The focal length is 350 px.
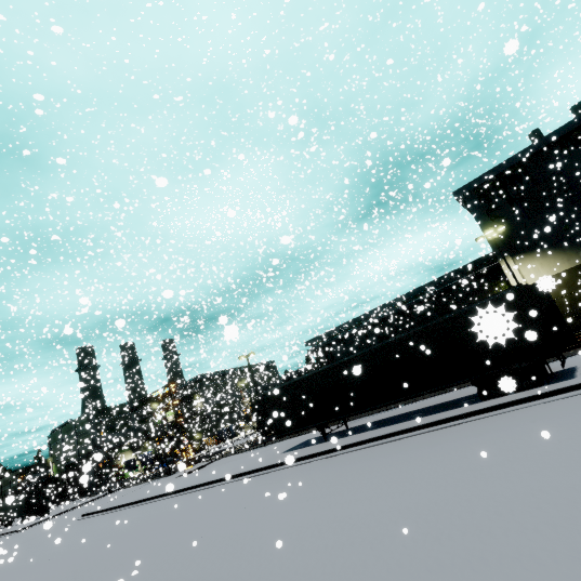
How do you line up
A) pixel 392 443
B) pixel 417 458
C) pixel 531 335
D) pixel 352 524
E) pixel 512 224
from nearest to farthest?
1. pixel 531 335
2. pixel 352 524
3. pixel 417 458
4. pixel 392 443
5. pixel 512 224

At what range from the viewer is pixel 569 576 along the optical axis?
11.9 feet

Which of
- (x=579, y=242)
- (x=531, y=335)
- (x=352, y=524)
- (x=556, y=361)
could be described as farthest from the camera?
(x=579, y=242)

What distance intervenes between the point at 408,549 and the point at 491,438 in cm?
540

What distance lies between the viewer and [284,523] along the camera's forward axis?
355 inches

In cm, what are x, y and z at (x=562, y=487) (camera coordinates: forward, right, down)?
(547, 450, 325)

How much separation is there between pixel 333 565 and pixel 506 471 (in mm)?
3985

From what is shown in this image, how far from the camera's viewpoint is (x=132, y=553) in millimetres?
11834

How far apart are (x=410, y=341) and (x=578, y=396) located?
6.33 metres

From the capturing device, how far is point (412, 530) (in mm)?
6007

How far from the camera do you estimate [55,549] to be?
1858 cm

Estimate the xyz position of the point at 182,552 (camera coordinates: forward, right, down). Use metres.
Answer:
(9.88, -2.97, 7.31)

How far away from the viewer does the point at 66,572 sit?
497 inches

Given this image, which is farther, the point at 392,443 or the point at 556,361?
the point at 556,361

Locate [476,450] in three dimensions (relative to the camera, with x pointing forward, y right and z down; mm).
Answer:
(8850, 4928, 4223)

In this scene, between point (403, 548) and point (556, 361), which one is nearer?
point (403, 548)

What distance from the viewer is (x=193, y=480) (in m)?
23.4

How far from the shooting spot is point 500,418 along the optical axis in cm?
1113

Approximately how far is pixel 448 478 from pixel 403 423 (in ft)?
26.1

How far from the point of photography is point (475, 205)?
3150cm

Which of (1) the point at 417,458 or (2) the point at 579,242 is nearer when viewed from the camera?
(1) the point at 417,458

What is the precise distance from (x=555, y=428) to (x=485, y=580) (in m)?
5.89

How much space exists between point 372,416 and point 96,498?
39260mm
